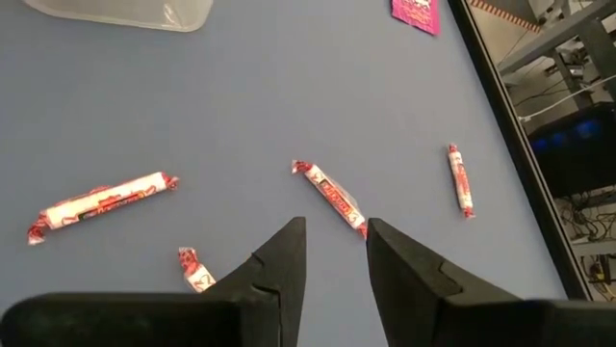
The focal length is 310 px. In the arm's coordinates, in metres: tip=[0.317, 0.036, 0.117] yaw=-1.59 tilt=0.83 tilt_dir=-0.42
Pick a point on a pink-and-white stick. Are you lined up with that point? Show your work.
Pink-and-white stick: pixel (329, 197)
Where the gripper would land if lowered straight down: (251, 265)
Error right in the image ≈ 0.060 m
Error up in the image ≈ 0.057 m
Image right, in the arm's axes = (cos(yaw), sin(yaw)) = (cos(-1.59), sin(-1.59)) = (-0.019, -1.000)
Image up, in the arm's axes = (-sin(yaw), cos(yaw)) = (1.000, -0.019)
Move = error right × image right + error up × image up = 0.060 × (-0.019, -1.000) + 0.057 × (1.000, -0.019) = (0.056, -0.061) m
New position = tip + move = (0.317, 0.036) + (0.056, -0.061) = (0.373, -0.025) m
Length of the move = √(0.056² + (-0.061)²) = 0.083 m
Lined up (within 0.02 m)? 0.083 ≥ 0.02, so no
